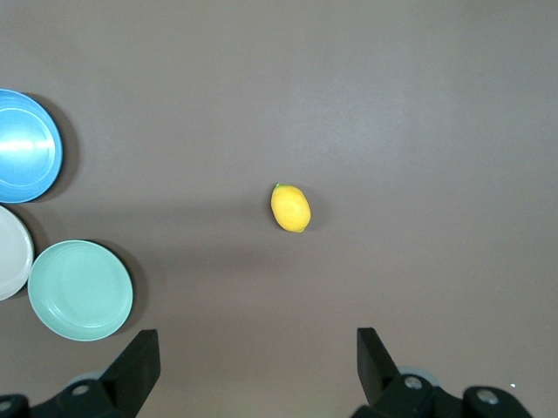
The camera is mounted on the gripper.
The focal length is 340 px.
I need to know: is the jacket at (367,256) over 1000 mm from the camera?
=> no jacket in view
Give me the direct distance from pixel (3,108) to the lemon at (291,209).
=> 540 mm
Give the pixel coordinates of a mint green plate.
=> (79,290)
